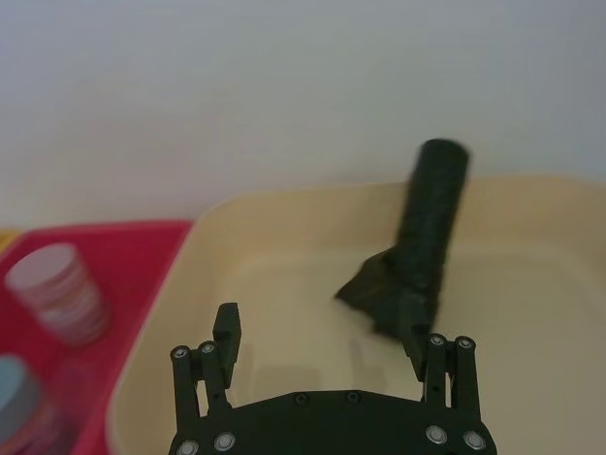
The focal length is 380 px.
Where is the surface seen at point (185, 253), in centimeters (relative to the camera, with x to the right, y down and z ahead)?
(-9.5, 2.1, 30.8)

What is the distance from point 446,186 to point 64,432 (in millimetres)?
305

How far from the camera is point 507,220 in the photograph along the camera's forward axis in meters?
0.364

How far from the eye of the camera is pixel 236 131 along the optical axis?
396 millimetres

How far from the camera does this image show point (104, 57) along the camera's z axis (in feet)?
1.170

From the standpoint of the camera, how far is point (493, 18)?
30.5 cm

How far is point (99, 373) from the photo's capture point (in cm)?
31.5

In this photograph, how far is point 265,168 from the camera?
0.422 m

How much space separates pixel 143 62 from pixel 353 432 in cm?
37.0

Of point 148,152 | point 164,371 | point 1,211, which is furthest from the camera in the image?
point 1,211

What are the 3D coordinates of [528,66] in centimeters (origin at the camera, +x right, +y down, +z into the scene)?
(19.6, -14.0, 32.7)

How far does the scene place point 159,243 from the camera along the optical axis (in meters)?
0.360

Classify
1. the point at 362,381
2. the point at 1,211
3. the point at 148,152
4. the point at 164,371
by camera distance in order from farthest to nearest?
the point at 1,211 → the point at 148,152 → the point at 362,381 → the point at 164,371

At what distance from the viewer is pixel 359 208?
0.371m

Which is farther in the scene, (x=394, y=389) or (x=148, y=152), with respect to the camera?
(x=148, y=152)

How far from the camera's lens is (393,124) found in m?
0.375

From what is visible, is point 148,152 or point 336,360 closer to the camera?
point 336,360

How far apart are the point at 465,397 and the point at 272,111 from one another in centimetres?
31.6

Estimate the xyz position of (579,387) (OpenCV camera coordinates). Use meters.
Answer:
(0.194, 0.113, 0.264)

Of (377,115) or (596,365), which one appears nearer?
(596,365)

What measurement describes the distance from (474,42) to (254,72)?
0.632ft

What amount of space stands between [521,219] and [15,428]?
41.5 cm

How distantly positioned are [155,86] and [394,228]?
273mm
